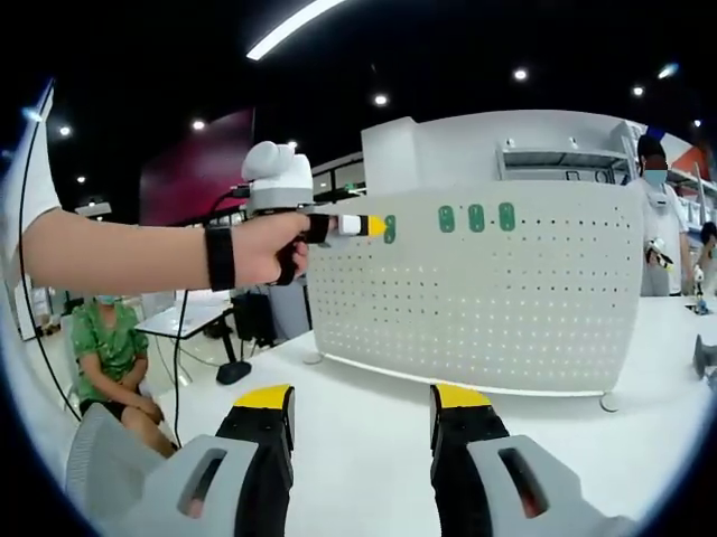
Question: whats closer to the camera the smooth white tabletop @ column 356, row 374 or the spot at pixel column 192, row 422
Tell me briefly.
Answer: It's the spot at pixel column 192, row 422.

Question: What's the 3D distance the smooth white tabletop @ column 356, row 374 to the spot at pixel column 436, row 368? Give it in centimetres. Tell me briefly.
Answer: Roughly 17.8 cm.

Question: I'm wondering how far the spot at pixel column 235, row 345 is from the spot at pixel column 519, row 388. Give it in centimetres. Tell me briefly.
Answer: It comes to 284.3 cm.

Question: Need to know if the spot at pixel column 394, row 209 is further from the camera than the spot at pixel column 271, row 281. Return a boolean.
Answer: True

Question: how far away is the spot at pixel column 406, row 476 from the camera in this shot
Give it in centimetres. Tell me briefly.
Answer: Depth: 21.8 cm.

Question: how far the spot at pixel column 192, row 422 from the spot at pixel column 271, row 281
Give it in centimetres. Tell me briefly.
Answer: Just about 36.0 cm.

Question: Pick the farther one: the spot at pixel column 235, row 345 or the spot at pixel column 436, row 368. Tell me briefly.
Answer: Looks like the spot at pixel column 235, row 345.

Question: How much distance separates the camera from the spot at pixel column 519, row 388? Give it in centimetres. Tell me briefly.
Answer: Close to 33.0 cm.

